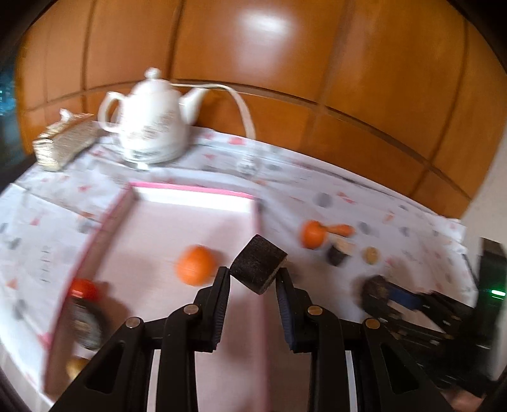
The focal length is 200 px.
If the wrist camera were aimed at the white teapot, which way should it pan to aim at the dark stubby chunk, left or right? Right
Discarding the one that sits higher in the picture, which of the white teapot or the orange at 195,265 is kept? The orange
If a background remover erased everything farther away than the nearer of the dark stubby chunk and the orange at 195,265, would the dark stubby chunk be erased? No
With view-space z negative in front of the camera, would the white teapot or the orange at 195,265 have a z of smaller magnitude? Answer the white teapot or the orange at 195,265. The orange
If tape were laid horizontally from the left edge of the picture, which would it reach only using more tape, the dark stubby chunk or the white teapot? The dark stubby chunk
